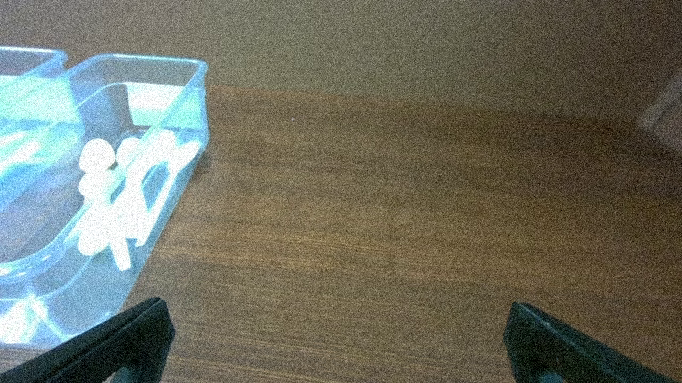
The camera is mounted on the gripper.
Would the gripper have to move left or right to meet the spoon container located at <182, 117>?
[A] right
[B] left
B
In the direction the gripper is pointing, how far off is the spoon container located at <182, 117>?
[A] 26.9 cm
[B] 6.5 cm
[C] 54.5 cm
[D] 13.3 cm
A
